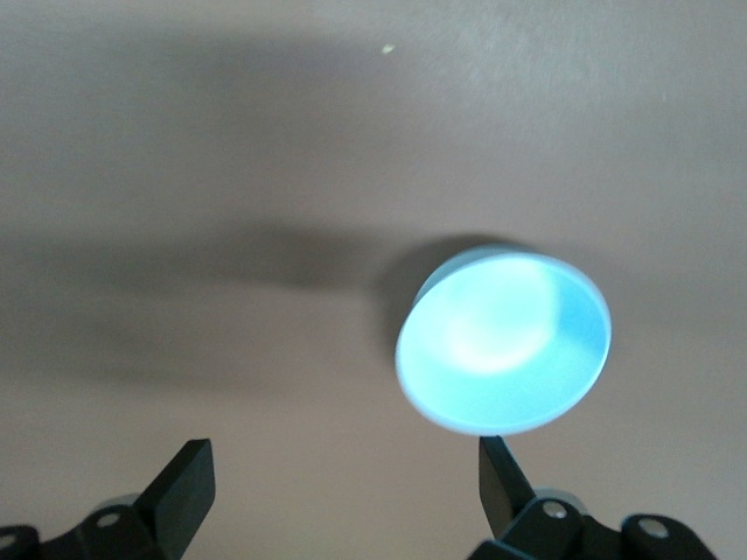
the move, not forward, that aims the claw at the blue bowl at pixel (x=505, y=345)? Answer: 9.7 cm right; 0.2 cm up
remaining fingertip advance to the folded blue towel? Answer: not in frame
